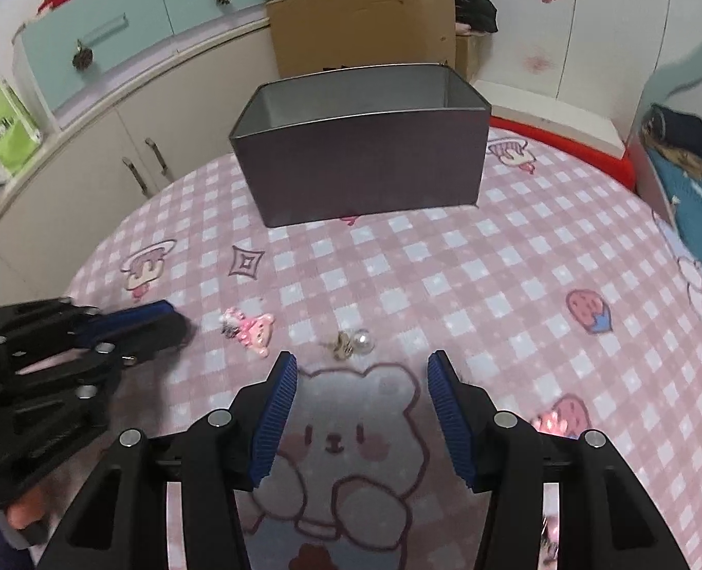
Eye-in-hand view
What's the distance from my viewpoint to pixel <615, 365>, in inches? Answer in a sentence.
From the lens, pixel <615, 365> is about 4.6 inches away.
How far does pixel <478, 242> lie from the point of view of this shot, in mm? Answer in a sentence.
Along the camera's viewing axis, pixel <478, 242> is 173 millimeters out.
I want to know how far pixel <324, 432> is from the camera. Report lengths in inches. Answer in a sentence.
Measured from the camera, pixel <324, 432> is 4.9 inches away.
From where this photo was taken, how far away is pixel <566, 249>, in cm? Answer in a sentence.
The camera sees pixel <566, 249> at a depth of 16.2 centimeters.
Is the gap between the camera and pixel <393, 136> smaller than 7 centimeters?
nope
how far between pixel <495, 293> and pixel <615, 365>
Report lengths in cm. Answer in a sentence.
A straight line from pixel <495, 293> to pixel <615, 365> would be 8.0 centimeters long.
